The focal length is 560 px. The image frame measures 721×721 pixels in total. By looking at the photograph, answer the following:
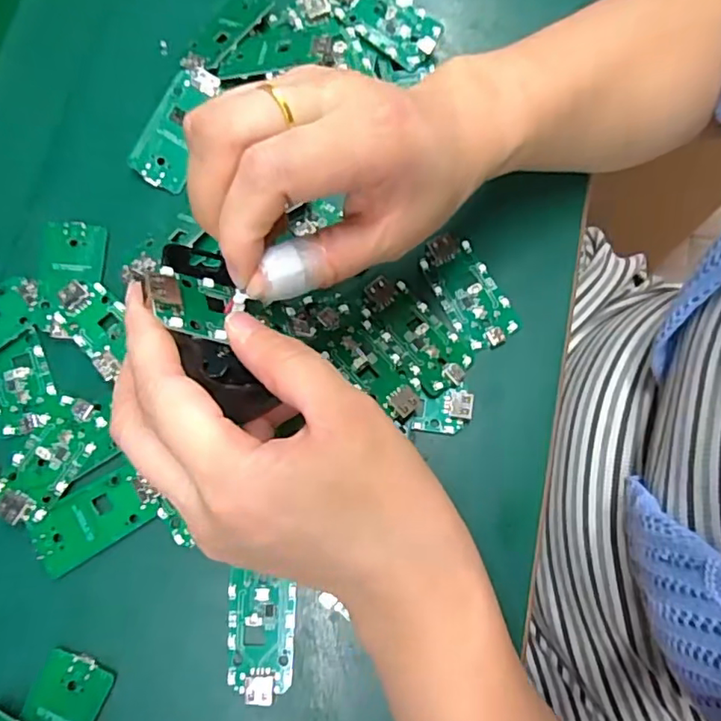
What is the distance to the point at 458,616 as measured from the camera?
0.16 metres

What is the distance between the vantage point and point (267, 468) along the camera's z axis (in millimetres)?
151

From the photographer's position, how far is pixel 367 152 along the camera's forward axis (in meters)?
0.18

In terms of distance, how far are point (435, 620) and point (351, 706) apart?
0.11m

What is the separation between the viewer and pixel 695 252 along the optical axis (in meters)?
1.17

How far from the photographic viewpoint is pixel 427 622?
6.47 inches

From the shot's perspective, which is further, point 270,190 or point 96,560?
point 96,560

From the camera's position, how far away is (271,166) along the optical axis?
0.17 m

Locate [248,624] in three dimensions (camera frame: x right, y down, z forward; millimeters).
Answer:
(-51, 121, 240)

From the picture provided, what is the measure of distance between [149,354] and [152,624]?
14.9 cm

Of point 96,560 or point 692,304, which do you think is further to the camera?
point 692,304

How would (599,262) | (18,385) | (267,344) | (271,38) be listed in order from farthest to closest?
(599,262)
(271,38)
(18,385)
(267,344)

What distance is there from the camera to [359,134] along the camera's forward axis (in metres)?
0.17

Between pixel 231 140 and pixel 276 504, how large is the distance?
10.6 centimetres

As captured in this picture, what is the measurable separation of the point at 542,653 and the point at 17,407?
1.193 feet

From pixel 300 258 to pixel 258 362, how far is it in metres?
0.04

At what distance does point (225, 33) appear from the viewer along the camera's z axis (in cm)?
33.9

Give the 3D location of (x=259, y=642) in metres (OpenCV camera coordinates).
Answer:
(-0.046, 0.129, 0.240)

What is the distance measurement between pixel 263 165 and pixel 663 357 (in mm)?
242

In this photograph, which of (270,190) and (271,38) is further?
(271,38)

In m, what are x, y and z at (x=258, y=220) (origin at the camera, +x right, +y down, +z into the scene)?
(-0.032, -0.042, 0.174)

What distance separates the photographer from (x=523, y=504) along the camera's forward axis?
273mm

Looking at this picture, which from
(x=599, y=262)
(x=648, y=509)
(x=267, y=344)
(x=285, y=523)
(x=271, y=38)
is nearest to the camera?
(x=285, y=523)
